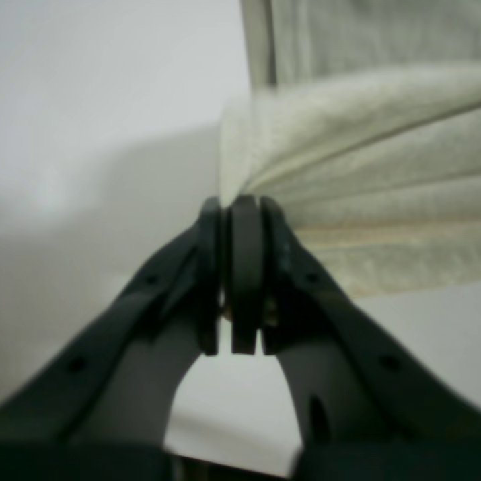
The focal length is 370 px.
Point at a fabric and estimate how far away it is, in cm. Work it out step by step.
Location: (456, 172)
Edge pixels: (436, 48), (448, 285)
Size in pixels = √((448 - 436)² + (285 - 48)²) = 237 px
True size ≈ 9.4 cm
Distance = focal length × true size / size in pixels = 370 × 9.4 / 237 = 14.7 cm
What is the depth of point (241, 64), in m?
0.188
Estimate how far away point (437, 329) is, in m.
0.163
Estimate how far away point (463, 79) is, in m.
0.135
